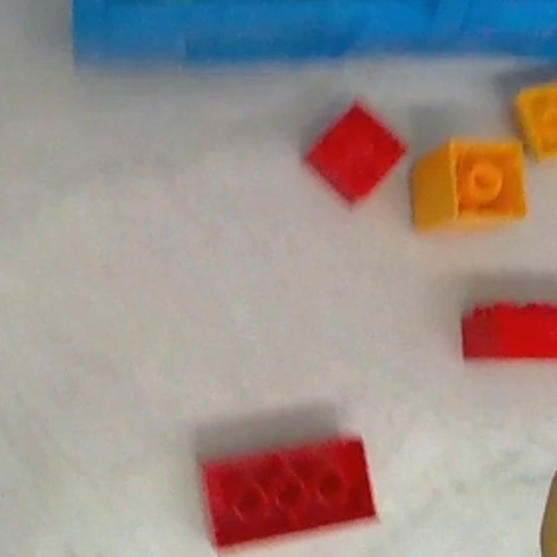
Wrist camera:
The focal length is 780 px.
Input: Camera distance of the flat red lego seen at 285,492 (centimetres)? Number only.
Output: 29.6
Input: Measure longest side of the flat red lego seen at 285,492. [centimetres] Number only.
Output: 6.4
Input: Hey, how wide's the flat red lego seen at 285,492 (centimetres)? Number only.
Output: 3.3
